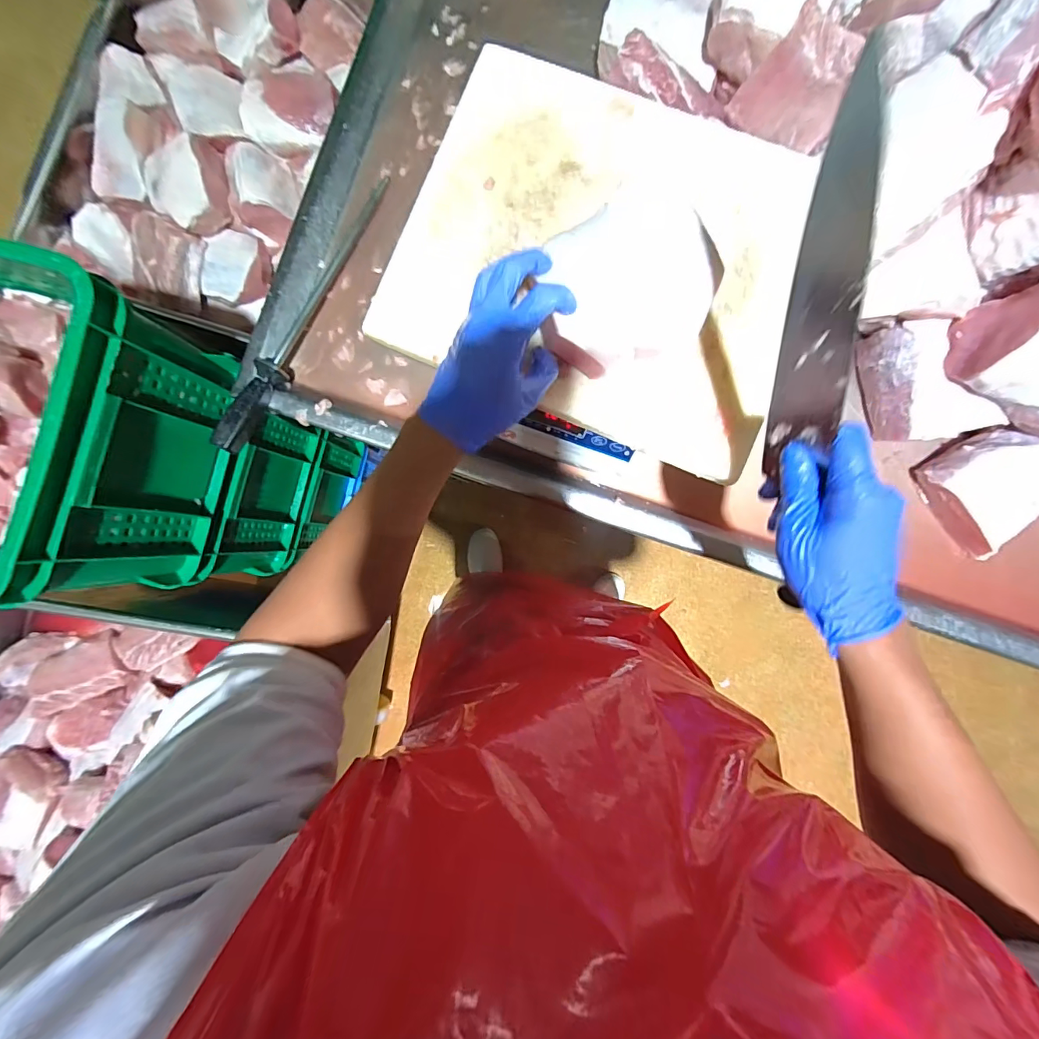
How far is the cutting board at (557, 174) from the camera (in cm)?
42.3
